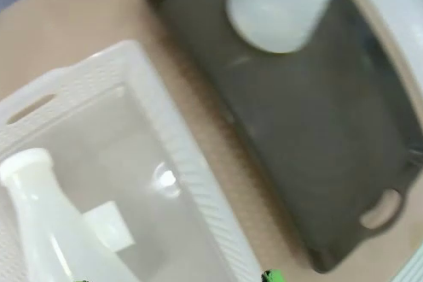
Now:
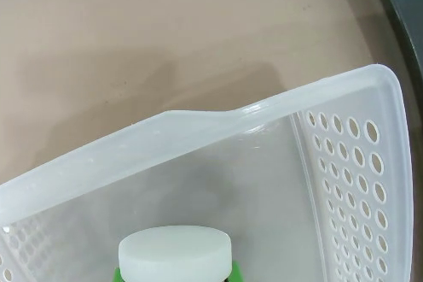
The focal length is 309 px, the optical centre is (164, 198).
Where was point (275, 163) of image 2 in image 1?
[120, 114]
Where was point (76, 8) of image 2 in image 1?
[24, 54]
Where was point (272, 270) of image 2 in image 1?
[133, 178]
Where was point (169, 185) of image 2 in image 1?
[67, 131]
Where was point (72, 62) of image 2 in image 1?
[22, 79]
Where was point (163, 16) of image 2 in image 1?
[62, 55]
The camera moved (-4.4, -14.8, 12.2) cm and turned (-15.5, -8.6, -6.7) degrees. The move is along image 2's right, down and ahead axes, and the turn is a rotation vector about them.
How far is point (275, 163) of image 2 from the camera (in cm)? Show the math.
Same point in image 1: (120, 114)
Lens distortion: too large to triangulate
Estimated depth ≈ 15.4 cm
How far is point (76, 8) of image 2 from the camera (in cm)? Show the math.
Same point in image 1: (24, 54)
Lens distortion: too large to triangulate
Estimated depth ≈ 13.0 cm
